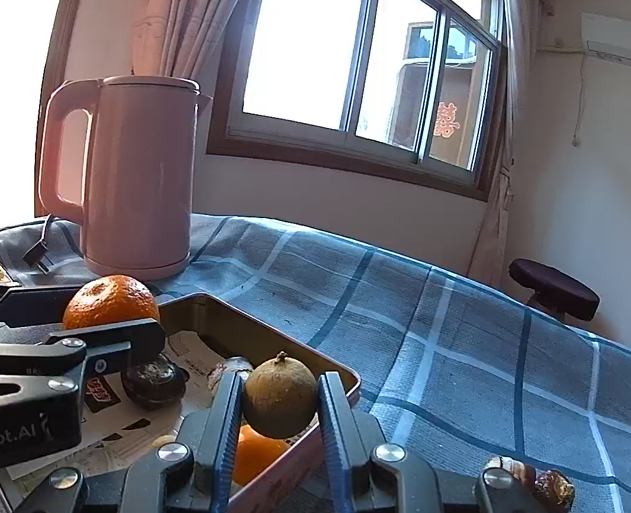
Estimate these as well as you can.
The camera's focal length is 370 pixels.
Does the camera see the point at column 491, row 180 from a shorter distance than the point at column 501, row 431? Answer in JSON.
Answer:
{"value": false}
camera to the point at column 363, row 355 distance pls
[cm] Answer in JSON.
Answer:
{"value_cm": 32.1}
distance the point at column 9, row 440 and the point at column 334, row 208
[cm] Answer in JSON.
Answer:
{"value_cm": 148.2}
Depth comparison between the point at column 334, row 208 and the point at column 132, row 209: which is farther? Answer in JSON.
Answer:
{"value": "point at column 334, row 208"}
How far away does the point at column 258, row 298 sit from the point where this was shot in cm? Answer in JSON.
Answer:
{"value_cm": 38.1}
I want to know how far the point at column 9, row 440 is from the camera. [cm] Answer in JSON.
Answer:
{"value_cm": 5.3}
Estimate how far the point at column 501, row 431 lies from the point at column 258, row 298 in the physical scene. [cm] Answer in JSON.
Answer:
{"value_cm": 27.3}
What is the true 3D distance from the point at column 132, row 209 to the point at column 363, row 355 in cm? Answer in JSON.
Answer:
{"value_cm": 28.4}
